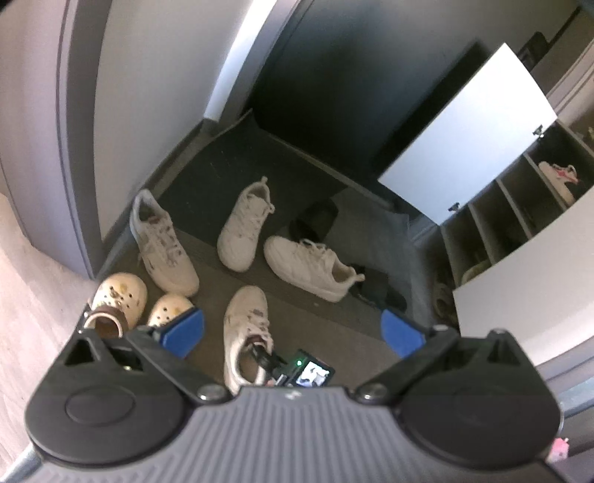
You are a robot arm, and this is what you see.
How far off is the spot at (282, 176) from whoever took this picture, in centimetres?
It's 104.6 centimetres away.
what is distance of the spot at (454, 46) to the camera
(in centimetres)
Close to 73.8 centimetres.
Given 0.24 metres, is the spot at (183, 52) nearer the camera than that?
No.
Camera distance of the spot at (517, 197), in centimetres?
Somewhere near 89.5 centimetres.
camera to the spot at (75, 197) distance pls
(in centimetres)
31.8 centimetres.
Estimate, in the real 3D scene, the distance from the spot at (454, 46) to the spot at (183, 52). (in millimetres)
About 997 millimetres, straight-line.
